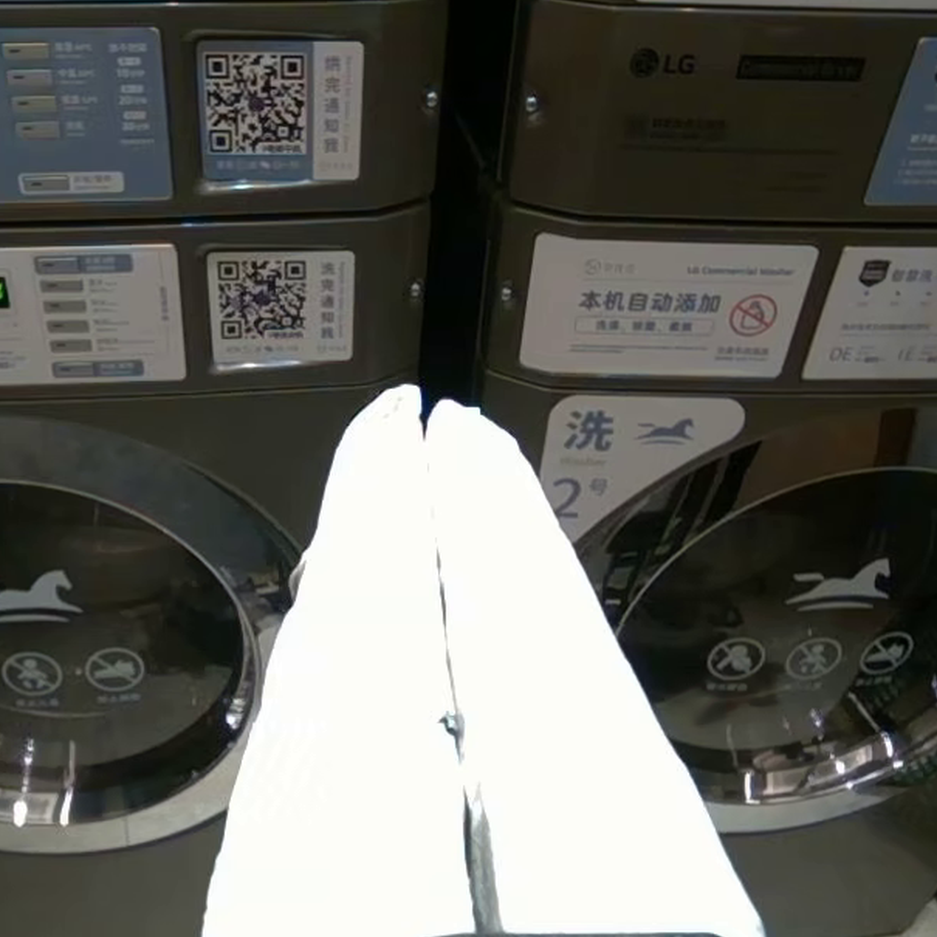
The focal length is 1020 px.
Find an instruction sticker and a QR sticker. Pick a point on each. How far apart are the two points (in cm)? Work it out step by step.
Instruction sticker: pixel (643, 307), depth: about 71.5 cm
QR sticker: pixel (278, 291), depth: about 70.4 cm
Difference in the image plane: about 25.7 cm
Depth difference = 71.5 - 70.4 = 1.1 cm
Distance = sqrt(difference in the image plane^2 + depth difference^2) = sqrt(25.7^2 + 1.1^2) = 25.7 cm
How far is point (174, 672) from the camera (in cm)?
95.4
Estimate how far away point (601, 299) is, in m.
0.713
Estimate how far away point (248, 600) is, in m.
0.890
